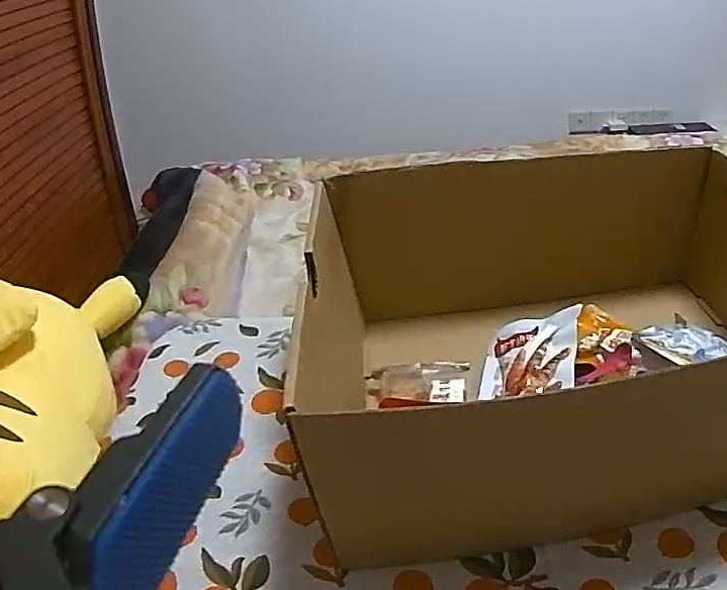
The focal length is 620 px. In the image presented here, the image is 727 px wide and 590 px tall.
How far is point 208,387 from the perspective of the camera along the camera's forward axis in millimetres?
111

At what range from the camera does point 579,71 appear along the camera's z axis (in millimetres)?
2030

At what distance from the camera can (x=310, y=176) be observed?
1.422 meters

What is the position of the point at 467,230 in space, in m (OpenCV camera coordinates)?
(0.077, -0.047, 0.453)

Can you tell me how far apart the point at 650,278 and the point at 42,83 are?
1.019m

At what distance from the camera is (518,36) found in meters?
1.972

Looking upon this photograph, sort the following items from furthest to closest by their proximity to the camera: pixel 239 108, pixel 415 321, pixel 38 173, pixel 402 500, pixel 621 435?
pixel 239 108 > pixel 38 173 > pixel 415 321 > pixel 402 500 > pixel 621 435

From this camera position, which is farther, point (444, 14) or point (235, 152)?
point (235, 152)

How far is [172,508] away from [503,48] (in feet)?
7.090

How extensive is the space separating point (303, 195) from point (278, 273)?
31.5 cm

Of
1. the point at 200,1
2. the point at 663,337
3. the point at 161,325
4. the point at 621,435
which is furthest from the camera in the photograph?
the point at 200,1

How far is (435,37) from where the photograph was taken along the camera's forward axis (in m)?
1.987

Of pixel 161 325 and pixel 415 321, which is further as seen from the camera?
pixel 161 325

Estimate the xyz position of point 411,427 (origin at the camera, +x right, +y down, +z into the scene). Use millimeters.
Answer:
(17, 52, 241)

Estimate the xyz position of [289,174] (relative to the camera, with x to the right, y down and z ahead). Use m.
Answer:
(-0.173, -0.272, 1.409)

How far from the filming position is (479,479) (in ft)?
0.858

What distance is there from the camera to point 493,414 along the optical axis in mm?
236

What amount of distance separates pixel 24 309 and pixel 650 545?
60.1 centimetres

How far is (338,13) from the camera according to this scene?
76.81 inches

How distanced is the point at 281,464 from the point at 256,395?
2.70 inches

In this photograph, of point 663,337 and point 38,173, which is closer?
point 663,337

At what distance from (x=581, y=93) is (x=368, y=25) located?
0.817 metres

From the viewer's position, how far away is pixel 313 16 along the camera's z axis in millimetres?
1956
